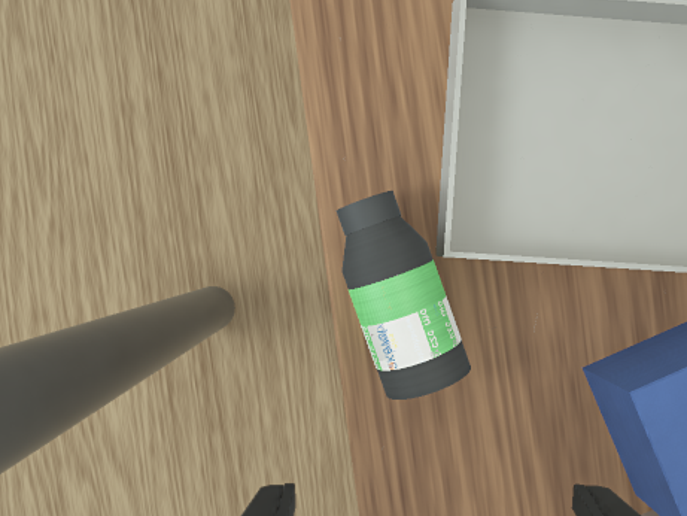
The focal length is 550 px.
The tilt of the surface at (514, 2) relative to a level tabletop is 90 deg.
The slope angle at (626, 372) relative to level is 90 deg.
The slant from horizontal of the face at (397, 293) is 3 deg.
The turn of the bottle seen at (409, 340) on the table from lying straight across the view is 70 deg.
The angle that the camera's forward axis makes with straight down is 1 deg.
